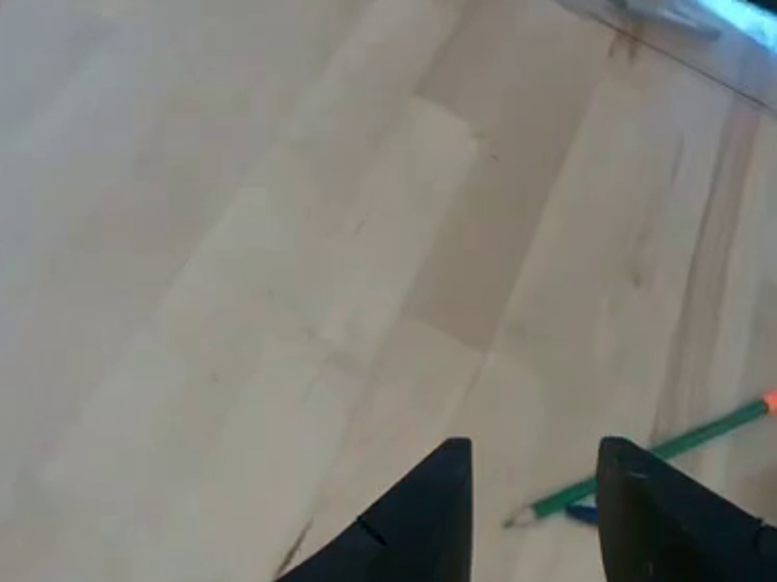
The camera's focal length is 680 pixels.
1. How far off is the green pencil from whoever took this picture? Report lengths in centimeters.
37
2. Lateral offset, tool tip to the green pencil? Report lengths in centimeters.
right 15
